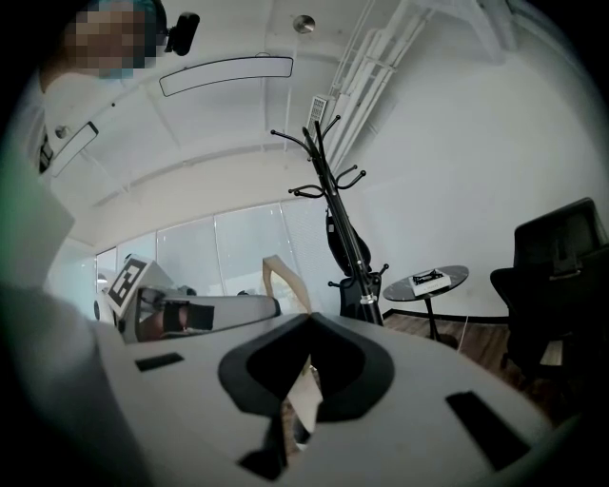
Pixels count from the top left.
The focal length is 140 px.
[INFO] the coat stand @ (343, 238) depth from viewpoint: 47 centimetres.
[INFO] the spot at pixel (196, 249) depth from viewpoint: 185 centimetres.
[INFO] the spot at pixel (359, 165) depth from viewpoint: 226 centimetres.
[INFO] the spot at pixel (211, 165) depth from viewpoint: 222 centimetres.
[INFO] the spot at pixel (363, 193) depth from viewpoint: 231 centimetres.
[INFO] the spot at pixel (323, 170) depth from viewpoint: 51 centimetres.
